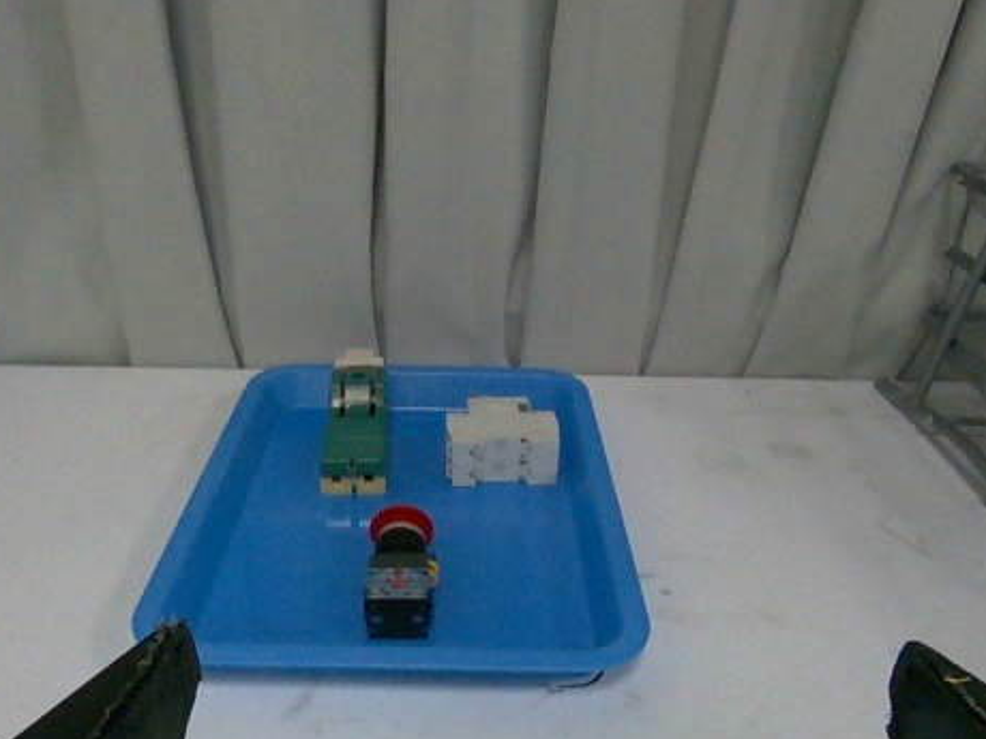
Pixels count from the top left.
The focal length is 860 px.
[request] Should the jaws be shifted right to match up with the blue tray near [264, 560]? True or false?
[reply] False.
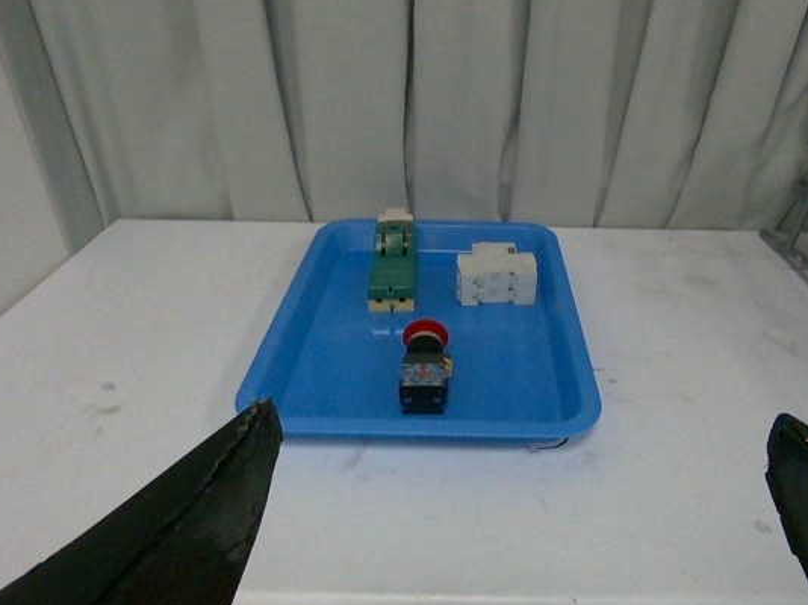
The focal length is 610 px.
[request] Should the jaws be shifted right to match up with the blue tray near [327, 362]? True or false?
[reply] False.
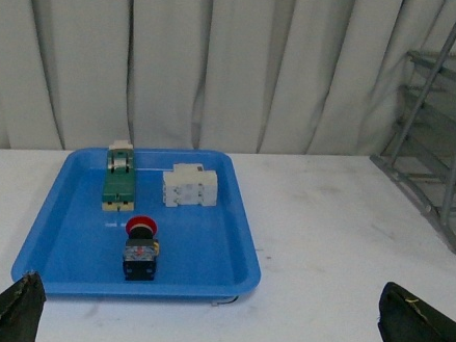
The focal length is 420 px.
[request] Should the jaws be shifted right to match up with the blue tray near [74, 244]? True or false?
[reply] False.
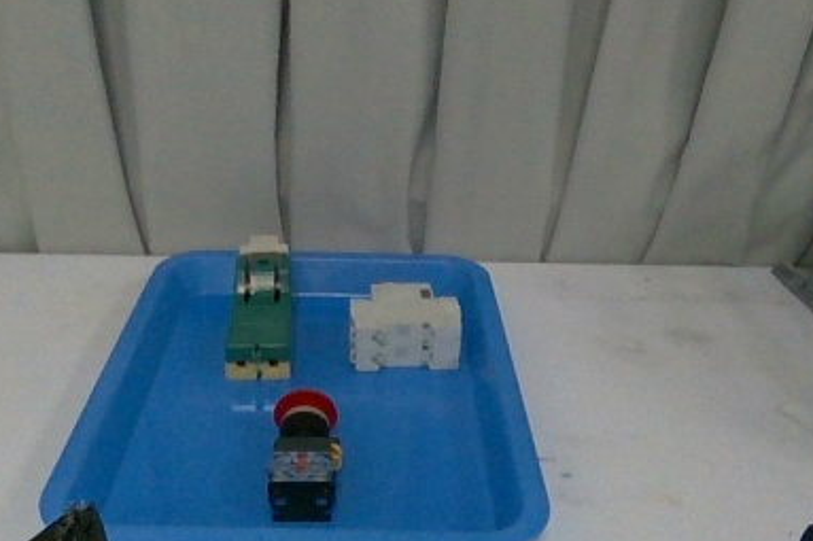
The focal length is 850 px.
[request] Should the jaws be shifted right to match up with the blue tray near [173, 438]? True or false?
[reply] False.
